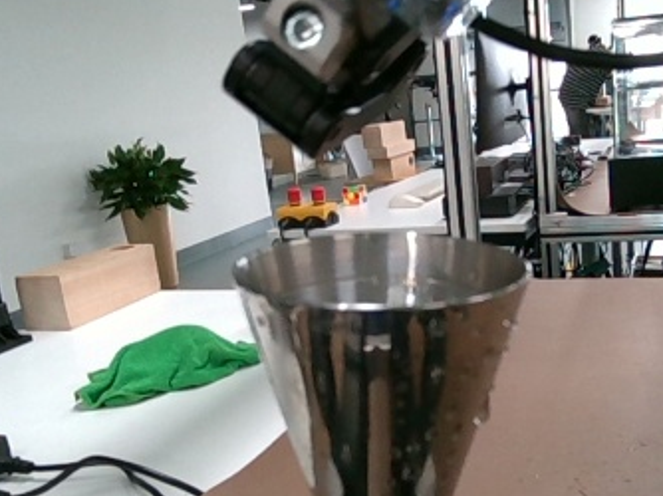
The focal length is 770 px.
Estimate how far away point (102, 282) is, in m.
1.304
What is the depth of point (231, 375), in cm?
95.1
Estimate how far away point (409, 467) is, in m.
0.115
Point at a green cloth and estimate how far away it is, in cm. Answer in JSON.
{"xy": [181, 358], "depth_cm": 93.9}
